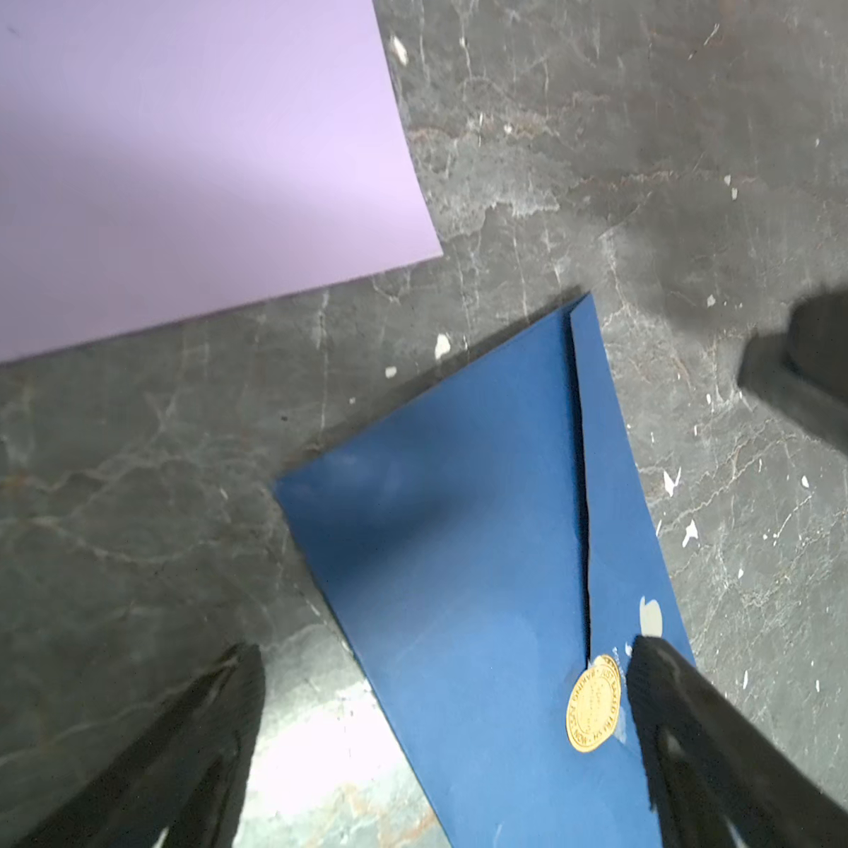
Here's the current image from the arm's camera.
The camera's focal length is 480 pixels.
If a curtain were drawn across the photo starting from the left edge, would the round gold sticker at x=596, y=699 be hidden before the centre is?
no
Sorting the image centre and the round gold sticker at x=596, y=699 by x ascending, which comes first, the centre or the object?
the centre
